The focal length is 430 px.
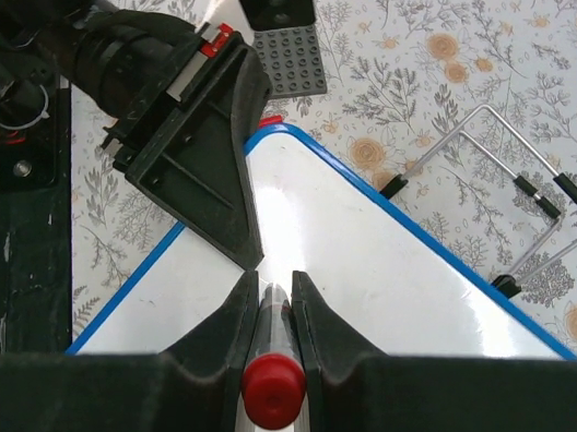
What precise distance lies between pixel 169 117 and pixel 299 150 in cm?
7.3

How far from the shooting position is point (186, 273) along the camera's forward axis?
9.57 inches

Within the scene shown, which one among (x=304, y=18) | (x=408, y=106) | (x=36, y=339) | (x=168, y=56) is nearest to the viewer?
(x=168, y=56)

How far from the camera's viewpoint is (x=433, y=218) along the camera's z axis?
47.3 centimetres

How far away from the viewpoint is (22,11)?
22.2 centimetres

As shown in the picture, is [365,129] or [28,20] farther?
[365,129]

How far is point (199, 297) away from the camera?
241mm

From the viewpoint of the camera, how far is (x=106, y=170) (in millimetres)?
480

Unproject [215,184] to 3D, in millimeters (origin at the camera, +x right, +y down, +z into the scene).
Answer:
(-40, -17, 238)

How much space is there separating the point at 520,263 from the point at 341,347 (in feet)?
1.434

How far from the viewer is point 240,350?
0.273 feet

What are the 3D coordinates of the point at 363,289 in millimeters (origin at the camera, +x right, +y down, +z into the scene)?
(40, 40, 233)

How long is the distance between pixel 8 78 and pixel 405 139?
16.57 inches

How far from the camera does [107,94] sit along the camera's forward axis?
249mm

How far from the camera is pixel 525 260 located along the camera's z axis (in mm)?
455

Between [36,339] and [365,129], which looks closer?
[36,339]

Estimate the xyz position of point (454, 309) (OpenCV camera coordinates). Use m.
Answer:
(0.087, 0.049, 0.226)

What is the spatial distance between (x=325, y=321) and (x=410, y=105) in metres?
0.465

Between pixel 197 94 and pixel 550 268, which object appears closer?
pixel 197 94

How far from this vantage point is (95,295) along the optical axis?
1.433 ft

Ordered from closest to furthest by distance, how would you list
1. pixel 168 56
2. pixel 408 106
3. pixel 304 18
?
1. pixel 168 56
2. pixel 304 18
3. pixel 408 106

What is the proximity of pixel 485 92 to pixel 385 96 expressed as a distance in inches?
4.88

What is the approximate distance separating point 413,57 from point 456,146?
129 millimetres
